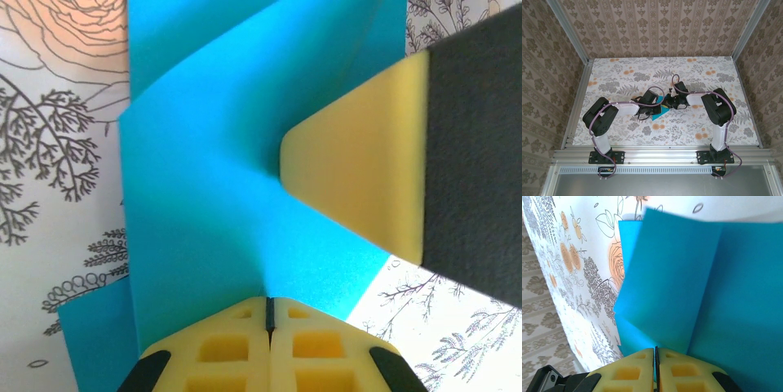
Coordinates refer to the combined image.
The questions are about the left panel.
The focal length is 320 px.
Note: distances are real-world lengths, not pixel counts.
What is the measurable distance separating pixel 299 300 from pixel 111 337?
0.05m

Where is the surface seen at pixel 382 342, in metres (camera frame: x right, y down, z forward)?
(0.025, 0.030, 0.065)

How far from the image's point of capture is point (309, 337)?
71mm

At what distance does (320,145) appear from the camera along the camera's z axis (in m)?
0.07

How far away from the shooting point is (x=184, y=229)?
81mm

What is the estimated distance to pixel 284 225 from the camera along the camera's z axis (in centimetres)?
9.6

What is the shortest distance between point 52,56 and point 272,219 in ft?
0.21

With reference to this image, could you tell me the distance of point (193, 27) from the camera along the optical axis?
0.257 feet

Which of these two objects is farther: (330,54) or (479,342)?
(479,342)

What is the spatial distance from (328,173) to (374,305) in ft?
0.25

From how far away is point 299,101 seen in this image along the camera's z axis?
0.09 meters

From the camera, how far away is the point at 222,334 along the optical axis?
71 millimetres

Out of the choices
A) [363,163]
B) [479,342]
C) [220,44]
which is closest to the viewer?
[363,163]

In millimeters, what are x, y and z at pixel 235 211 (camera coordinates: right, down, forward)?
(-8, 4, 87)

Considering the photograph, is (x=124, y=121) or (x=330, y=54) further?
(x=330, y=54)

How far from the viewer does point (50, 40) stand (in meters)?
0.06

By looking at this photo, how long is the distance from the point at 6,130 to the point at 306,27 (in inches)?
3.14

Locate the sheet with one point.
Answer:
[205, 205]
